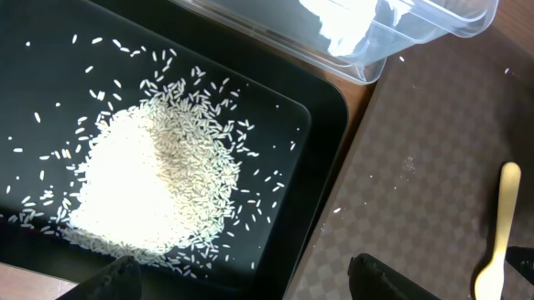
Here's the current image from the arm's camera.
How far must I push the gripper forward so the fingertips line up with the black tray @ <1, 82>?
13.2 cm from the fingertips.

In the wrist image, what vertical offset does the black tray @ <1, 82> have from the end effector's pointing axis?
Jog 3.4 cm up.

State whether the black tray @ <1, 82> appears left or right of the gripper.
left

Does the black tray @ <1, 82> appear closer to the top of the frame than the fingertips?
Yes.

